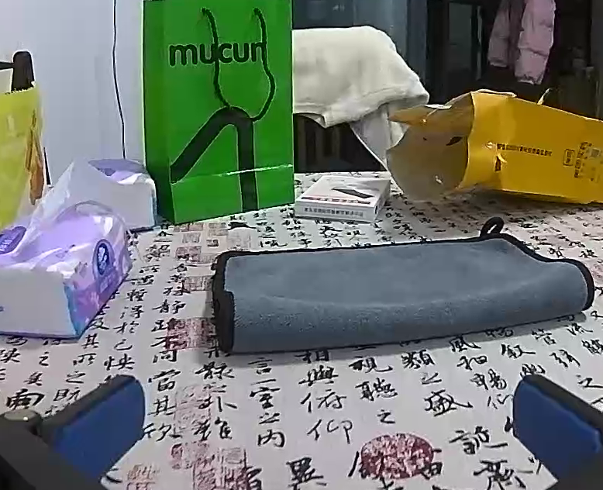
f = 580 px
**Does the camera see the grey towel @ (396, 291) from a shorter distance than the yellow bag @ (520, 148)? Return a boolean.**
true

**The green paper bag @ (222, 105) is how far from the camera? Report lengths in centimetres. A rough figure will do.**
~68 centimetres

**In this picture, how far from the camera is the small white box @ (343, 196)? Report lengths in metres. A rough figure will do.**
~0.71 metres

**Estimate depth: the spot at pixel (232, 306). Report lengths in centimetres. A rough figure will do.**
~39 centimetres

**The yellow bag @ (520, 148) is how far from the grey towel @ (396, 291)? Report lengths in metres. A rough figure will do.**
~0.31 metres

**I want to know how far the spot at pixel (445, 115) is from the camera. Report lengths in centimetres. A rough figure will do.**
~63 centimetres

